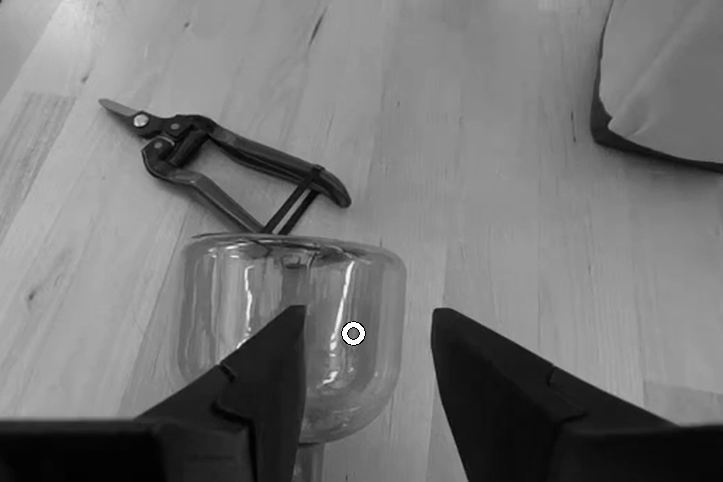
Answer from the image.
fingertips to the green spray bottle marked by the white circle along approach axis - 2.0 centimetres
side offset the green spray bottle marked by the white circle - 0.5 centimetres to the left
